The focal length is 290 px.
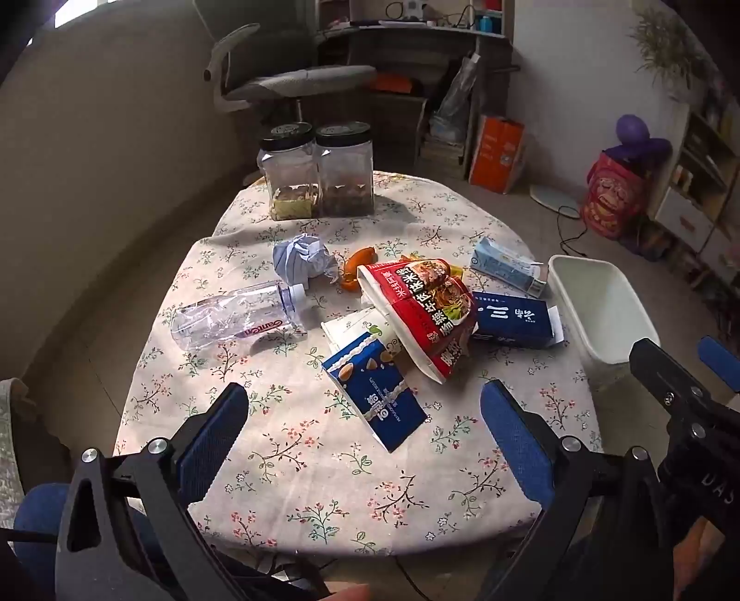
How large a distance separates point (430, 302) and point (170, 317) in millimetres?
369

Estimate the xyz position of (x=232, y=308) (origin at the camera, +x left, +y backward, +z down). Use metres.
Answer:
(0.156, -0.313, 0.002)

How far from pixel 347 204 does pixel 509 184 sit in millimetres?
967

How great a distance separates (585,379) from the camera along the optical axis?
0.279 meters

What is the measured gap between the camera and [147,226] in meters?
0.878

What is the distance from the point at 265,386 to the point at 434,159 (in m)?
1.229

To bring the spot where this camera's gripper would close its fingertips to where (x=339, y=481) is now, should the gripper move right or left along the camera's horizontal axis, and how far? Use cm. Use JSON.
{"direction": "left", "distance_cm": 2.3}

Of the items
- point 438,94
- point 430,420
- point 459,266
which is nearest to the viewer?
point 430,420

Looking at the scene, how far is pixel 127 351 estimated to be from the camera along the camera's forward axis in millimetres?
653

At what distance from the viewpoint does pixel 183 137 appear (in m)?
0.832

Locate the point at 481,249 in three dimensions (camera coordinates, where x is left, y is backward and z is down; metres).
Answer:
(-0.169, -0.382, -0.082)

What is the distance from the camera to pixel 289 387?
0.296m

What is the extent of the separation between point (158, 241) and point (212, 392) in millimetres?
1024

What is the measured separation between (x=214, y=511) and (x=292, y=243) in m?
0.326

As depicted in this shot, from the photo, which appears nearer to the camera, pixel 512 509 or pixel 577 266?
pixel 512 509

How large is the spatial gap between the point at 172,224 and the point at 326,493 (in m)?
1.217

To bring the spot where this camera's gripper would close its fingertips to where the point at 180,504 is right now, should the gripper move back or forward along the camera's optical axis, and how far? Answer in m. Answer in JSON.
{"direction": "back", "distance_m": 0.085}

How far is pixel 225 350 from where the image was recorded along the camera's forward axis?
330 mm

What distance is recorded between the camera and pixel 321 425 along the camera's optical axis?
0.885 feet

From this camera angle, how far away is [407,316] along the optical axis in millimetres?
261

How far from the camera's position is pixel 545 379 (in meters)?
0.286

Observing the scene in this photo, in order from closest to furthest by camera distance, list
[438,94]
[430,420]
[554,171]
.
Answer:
[430,420] < [438,94] < [554,171]

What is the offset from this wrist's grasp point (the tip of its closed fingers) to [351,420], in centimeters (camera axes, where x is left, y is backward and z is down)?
(1.2, -14.3, 8.1)

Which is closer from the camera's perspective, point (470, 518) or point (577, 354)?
point (470, 518)

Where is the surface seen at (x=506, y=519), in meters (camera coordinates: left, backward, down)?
(-0.138, -0.193, 0.208)

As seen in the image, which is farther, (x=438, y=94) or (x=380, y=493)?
(x=438, y=94)

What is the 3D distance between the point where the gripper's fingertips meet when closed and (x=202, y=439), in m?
0.078
